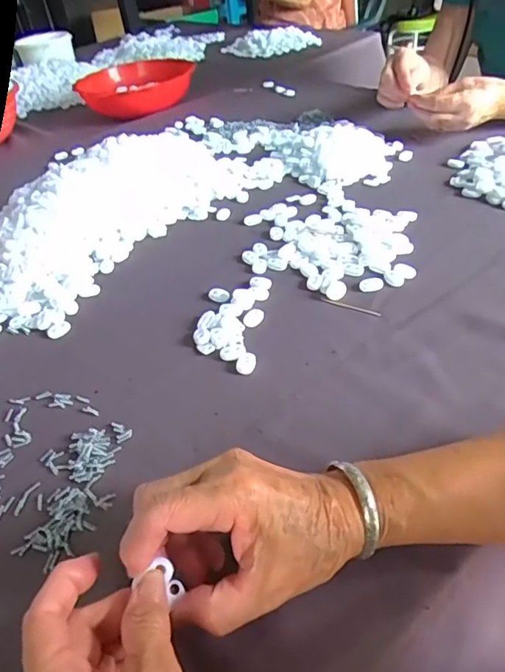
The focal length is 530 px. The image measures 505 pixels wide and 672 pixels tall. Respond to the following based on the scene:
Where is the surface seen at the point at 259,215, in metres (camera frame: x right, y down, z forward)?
(0.009, -0.147, 0.647)

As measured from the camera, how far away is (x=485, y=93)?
71.2 cm

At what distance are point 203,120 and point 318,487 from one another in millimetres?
796

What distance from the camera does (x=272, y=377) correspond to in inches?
17.33

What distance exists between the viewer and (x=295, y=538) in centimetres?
26.7

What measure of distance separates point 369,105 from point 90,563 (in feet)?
3.16

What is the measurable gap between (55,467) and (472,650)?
30.6 cm

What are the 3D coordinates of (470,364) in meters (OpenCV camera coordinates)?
(0.178, 0.023, 0.431)

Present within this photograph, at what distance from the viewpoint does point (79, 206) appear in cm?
63.6

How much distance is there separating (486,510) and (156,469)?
0.22 m

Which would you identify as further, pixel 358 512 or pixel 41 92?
pixel 41 92

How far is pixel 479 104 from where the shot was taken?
729mm

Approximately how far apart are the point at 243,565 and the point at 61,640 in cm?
8.7

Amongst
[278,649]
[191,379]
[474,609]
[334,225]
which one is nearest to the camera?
[278,649]

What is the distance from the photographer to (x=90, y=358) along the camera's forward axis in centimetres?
48.4

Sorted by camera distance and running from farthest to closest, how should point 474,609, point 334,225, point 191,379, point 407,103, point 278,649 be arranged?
point 407,103, point 334,225, point 191,379, point 474,609, point 278,649

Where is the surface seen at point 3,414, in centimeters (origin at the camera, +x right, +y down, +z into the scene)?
(-20.8, 6.6, 44.2)

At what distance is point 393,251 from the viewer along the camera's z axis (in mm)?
551

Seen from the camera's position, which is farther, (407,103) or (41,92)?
(41,92)

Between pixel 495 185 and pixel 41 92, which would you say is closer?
pixel 495 185

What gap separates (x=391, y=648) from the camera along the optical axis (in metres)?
0.28

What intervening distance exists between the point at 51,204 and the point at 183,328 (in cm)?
25.6

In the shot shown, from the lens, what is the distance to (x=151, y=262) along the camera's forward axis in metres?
0.61
